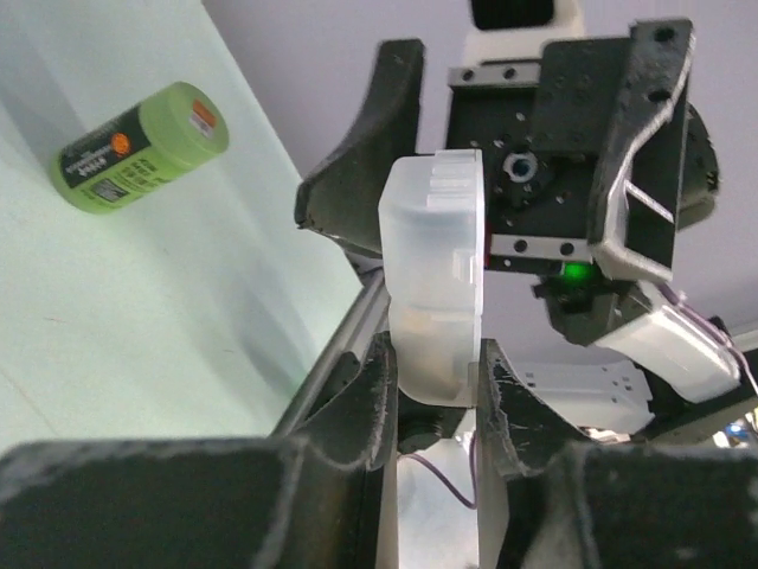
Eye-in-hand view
- Distance between the green bottle at (151, 145) and the orange label at (199, 109) please
Give it in cm. Number only.
= 3.8
- How far does the green bottle at (151, 145) extend at its longest? Give it in cm. Number only.
= 11.5
